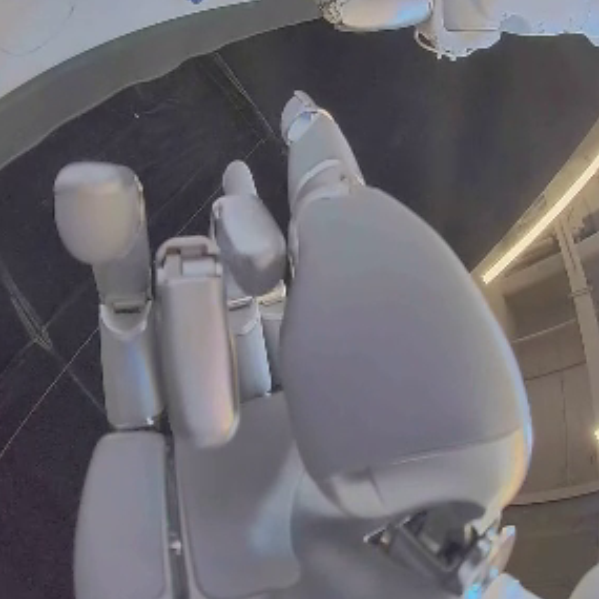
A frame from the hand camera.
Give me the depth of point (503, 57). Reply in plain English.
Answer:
Point (503, 57) appears at a camera distance of 568 mm.
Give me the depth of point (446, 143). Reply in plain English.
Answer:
Point (446, 143) appears at a camera distance of 784 mm.
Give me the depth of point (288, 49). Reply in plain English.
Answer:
Point (288, 49) appears at a camera distance of 704 mm.
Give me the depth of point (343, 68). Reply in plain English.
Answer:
Point (343, 68) appears at a camera distance of 709 mm.
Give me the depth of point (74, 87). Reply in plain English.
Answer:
Point (74, 87) appears at a camera distance of 172 mm.
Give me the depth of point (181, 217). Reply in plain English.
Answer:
Point (181, 217) appears at a camera distance of 716 mm.
